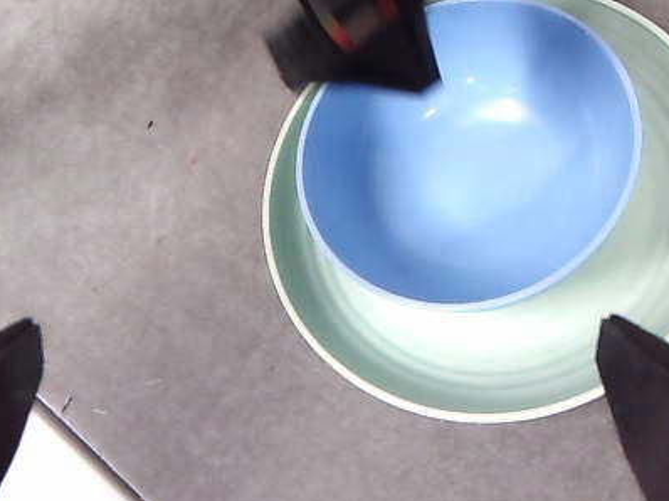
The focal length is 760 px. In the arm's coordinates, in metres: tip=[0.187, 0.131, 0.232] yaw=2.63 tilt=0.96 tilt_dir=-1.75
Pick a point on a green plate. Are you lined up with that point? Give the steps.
Green plate: at (505, 363)
Going straight down, the gripper lands at: (545, 486)
Offset right in the image ≈ -0.007 m
Offset up in the image ≈ 0.044 m
Image right, in the arm's axes = (cos(yaw), sin(yaw)) = (cos(2.63), sin(2.63)) = (-0.872, 0.490)
Image up, in the arm's axes = (-sin(yaw), cos(yaw)) = (-0.490, -0.872)
Move = offset right × image right + offset up × image up = -0.007 × (-0.872, 0.490) + 0.044 × (-0.490, -0.872) = (-0.015, -0.042) m
Goal = tip + move = (0.187, 0.131) + (-0.015, -0.042) = (0.172, 0.089) m
Length of the move = √((-0.015)² + (-0.042)²) = 0.045 m
Lined up (within 0.02 m)? 0.045 ≥ 0.02, so no
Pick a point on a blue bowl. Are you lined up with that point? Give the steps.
Blue bowl: at (461, 195)
Going straight down, the gripper lands at: (545, 486)
Offset right in the image ≈ -0.017 m
Offset up in the image ≈ 0.121 m
Image right, in the arm's axes = (cos(yaw), sin(yaw)) = (cos(2.63), sin(2.63)) = (-0.872, 0.490)
Image up, in the arm's axes = (-sin(yaw), cos(yaw)) = (-0.490, -0.872)
Move = offset right × image right + offset up × image up = -0.017 × (-0.872, 0.490) + 0.121 × (-0.490, -0.872) = (-0.044, -0.114) m
Goal = tip + move = (0.187, 0.131) + (-0.044, -0.114) = (0.143, 0.017) m
Length of the move = √((-0.044)² + (-0.114)²) = 0.122 m
Lined up (within 0.02 m)? 0.122 ≥ 0.02, so no
